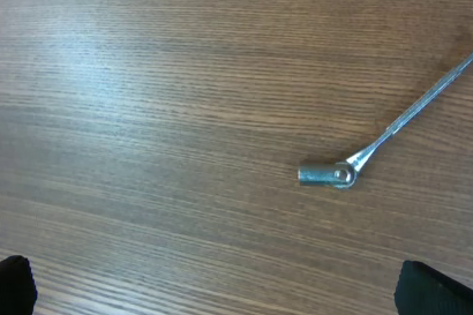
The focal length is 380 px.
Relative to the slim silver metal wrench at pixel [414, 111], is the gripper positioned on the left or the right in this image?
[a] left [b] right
[a]
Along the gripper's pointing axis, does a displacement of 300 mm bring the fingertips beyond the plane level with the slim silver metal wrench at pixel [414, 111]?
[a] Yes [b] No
[a]
